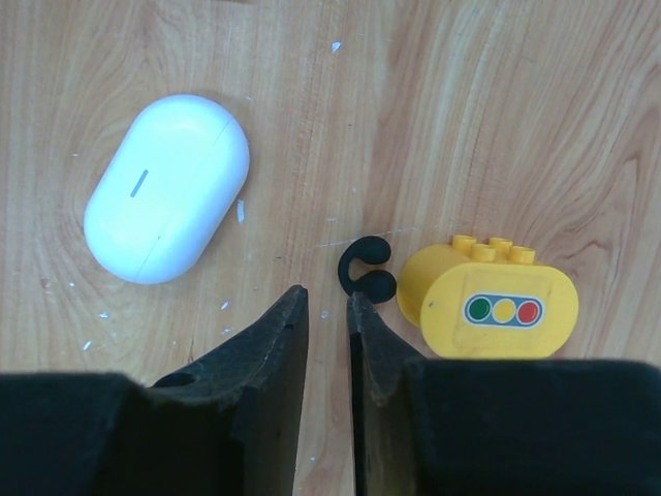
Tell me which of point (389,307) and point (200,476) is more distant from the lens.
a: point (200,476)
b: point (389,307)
b: point (389,307)
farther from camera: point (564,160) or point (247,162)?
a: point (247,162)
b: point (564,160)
b: point (564,160)
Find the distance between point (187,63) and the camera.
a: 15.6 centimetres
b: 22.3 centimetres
a: 15.6 centimetres
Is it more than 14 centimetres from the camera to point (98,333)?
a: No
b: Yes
b: Yes
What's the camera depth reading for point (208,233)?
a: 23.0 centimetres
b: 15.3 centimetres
b: 15.3 centimetres
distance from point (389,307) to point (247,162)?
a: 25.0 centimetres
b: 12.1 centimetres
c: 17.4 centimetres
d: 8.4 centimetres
d: 8.4 centimetres
